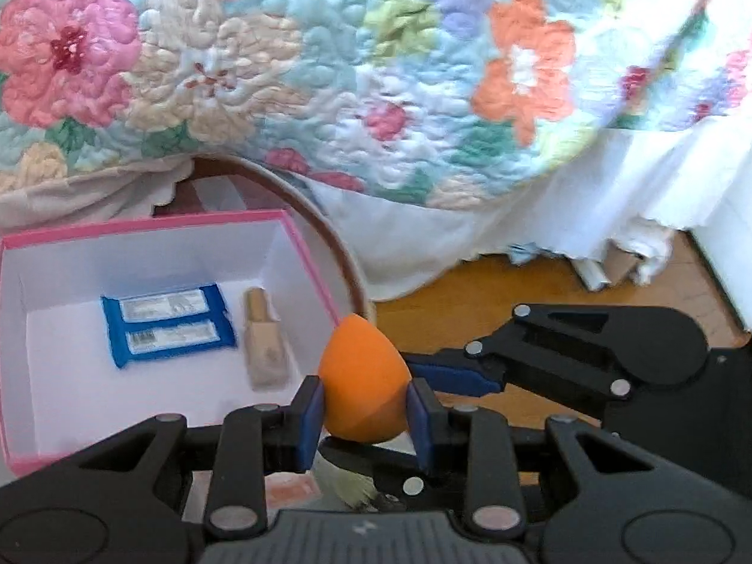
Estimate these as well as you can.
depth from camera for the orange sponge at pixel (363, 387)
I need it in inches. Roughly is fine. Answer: 6in.
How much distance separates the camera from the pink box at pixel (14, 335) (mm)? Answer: 295mm.
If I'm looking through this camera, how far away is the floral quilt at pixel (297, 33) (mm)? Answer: 290mm.
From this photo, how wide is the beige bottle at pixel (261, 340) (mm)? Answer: 39mm.
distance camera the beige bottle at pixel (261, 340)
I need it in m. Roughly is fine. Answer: 0.42m.
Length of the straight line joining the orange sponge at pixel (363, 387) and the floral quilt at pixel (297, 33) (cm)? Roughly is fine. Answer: 27cm.
